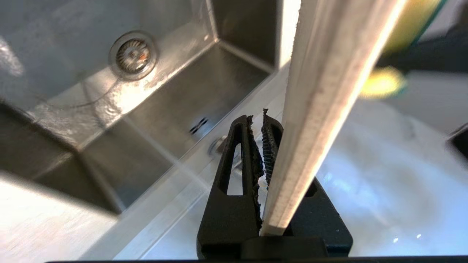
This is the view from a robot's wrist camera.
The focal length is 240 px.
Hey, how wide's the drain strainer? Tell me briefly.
Somewhere near 11.0 centimeters.
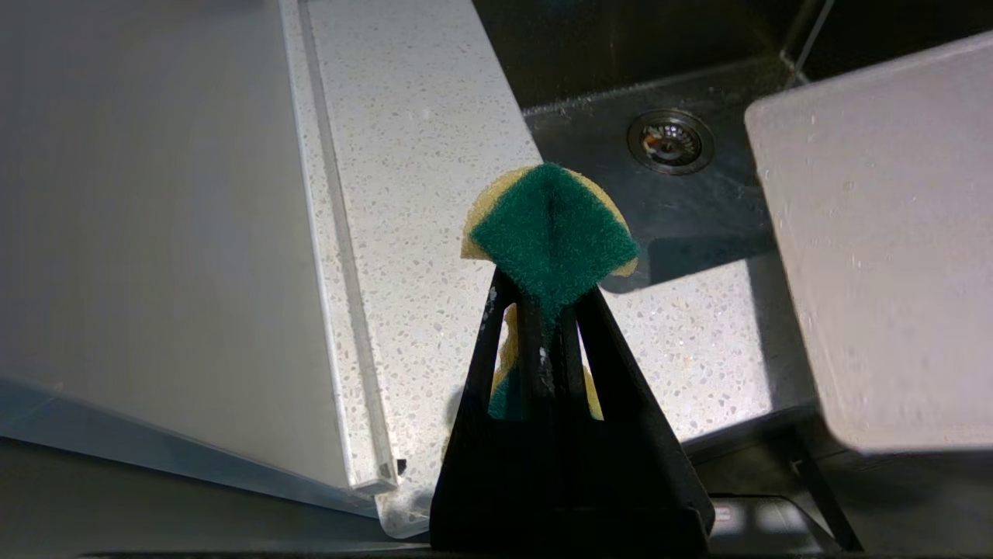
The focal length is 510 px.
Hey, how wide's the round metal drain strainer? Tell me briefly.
Somewhere near 11.8 centimeters.
